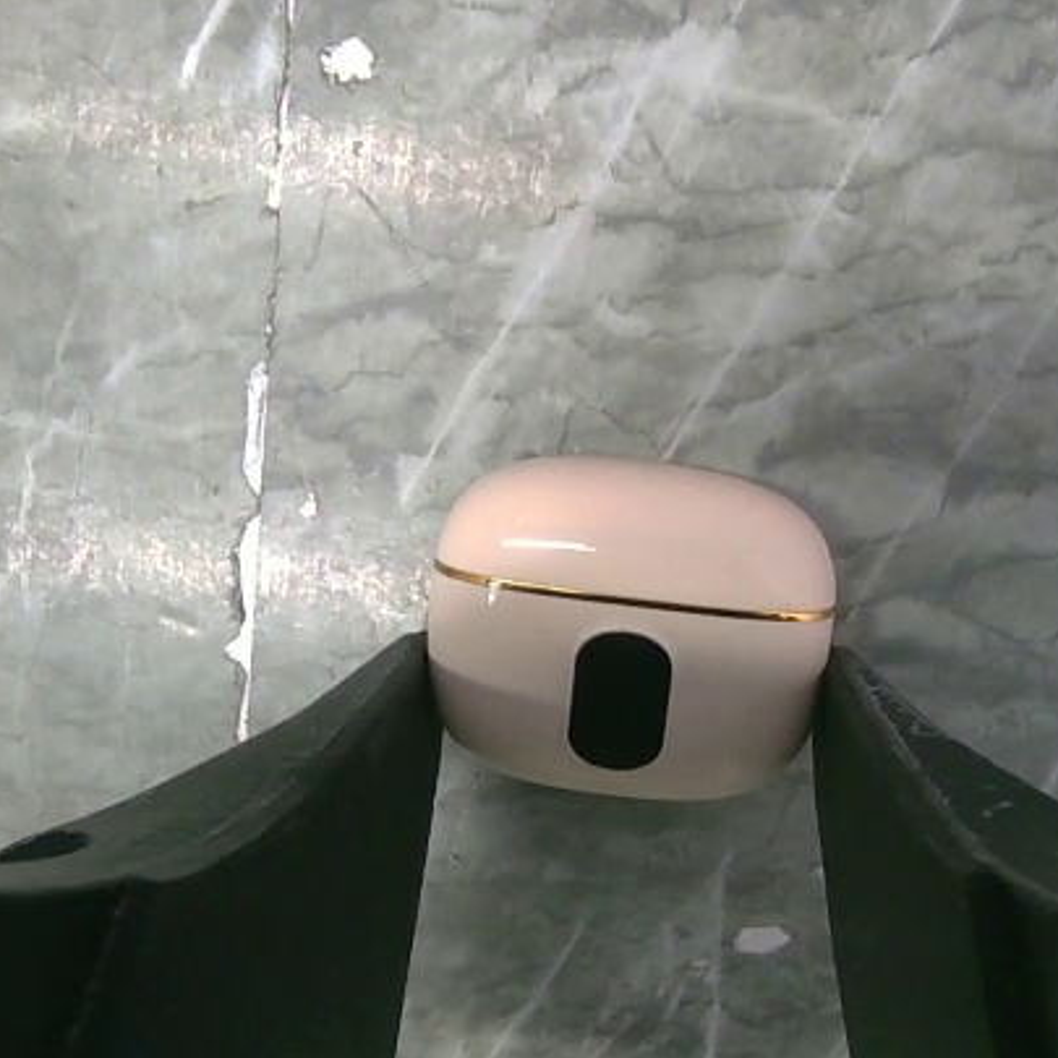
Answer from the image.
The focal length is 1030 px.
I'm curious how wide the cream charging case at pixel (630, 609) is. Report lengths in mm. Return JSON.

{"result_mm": 51}

